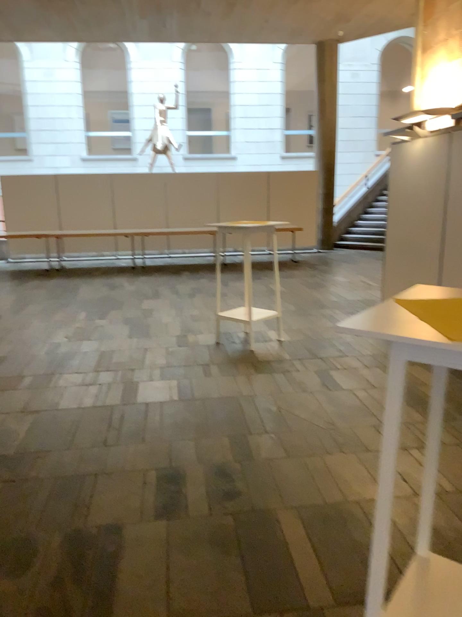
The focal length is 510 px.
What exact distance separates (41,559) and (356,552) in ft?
4.31

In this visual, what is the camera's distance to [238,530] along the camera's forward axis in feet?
7.53

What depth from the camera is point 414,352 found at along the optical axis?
104 cm

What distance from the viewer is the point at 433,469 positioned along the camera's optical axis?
1586 mm

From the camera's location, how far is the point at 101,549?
7.17ft

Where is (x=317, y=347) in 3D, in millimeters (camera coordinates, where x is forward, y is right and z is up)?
(4895, 817, -384)

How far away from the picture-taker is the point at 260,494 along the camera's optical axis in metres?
2.57

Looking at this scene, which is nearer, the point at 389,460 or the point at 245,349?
the point at 389,460

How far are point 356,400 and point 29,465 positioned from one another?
2.19 meters

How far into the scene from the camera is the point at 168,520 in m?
2.37

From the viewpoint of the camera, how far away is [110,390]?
12.9 feet

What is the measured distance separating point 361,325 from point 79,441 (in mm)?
2460

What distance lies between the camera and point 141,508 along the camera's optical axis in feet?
8.07

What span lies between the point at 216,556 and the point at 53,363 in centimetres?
291

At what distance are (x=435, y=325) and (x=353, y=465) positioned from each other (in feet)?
6.11

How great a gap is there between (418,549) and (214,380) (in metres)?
2.58

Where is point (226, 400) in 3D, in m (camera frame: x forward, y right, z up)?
(3.72, -0.04, -0.68)

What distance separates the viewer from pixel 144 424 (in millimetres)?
3352

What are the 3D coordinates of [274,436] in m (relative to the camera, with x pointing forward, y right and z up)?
(3.16, 0.26, -0.79)
